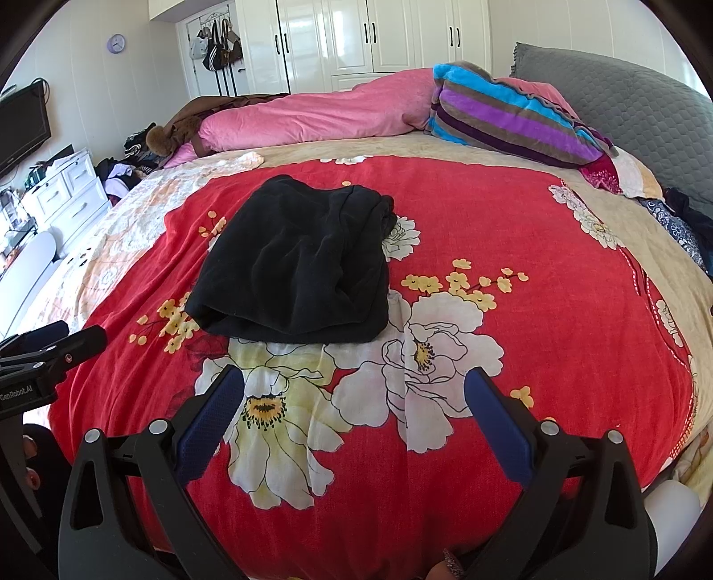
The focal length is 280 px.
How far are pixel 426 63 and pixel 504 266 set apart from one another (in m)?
2.639

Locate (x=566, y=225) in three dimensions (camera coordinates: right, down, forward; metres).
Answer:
(0.354, -0.113, 0.343)

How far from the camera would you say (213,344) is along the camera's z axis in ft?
0.814

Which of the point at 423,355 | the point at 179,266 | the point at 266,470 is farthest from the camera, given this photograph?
the point at 179,266

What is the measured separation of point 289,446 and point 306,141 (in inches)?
33.75

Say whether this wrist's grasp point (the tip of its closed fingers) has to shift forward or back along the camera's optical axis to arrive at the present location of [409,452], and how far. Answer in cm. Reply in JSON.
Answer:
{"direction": "forward", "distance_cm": 2.7}

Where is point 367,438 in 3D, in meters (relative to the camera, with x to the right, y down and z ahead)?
(0.010, 0.100, 0.170)

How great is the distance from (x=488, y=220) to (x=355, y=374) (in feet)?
0.993

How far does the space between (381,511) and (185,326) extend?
27.0cm

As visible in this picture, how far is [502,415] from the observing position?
75 mm

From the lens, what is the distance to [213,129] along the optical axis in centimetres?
83.8

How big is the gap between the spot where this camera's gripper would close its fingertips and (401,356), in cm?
9.6

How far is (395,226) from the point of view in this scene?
1.203 feet

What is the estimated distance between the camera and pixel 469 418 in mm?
166

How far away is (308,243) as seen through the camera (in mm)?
244

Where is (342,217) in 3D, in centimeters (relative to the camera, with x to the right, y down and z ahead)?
(-1.1, -7.6, 26.8)

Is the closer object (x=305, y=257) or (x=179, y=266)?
(x=305, y=257)

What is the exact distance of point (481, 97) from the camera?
0.520 m

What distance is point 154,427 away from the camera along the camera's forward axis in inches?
2.40

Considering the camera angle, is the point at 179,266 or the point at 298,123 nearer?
the point at 179,266

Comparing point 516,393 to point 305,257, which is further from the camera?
point 305,257

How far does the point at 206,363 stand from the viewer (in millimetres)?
229

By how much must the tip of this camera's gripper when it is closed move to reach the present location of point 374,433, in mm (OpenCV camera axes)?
(14, 60, 43)

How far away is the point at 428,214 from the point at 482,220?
8.3 cm

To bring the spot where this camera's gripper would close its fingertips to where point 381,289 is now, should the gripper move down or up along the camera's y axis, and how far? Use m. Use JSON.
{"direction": "up", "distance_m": 0.040}

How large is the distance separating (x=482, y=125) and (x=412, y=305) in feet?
2.140

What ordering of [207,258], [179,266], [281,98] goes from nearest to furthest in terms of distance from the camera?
[207,258] < [179,266] < [281,98]
